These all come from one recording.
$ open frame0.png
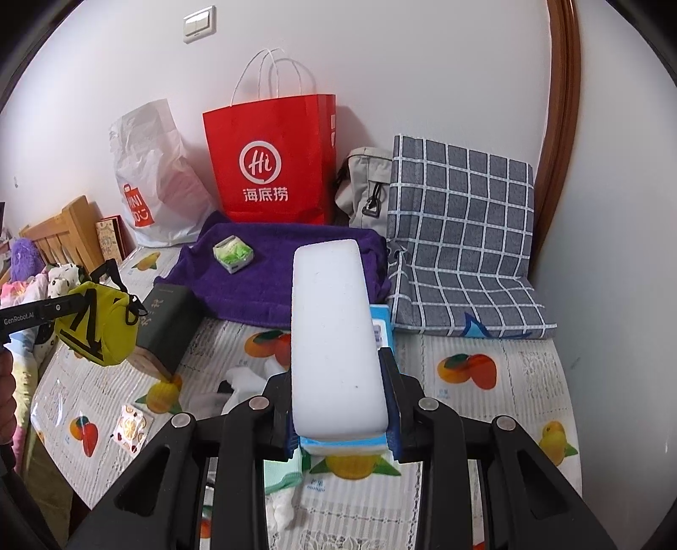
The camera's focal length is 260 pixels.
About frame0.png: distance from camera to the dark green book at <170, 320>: 0.274 m
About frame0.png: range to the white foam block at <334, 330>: 0.090 m
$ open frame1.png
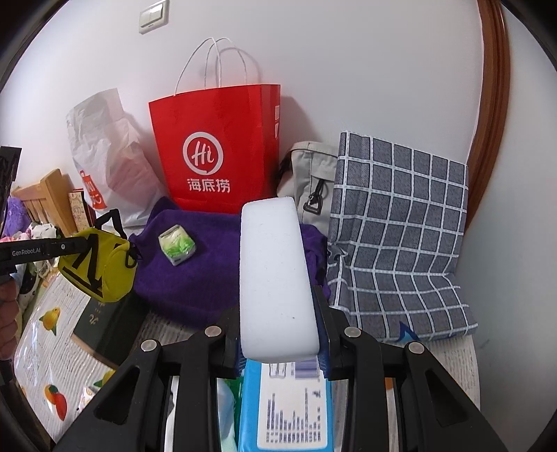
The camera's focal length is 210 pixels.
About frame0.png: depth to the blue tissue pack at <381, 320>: 0.278 m
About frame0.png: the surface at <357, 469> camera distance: 0.211 m
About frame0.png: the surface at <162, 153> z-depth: 0.349 m
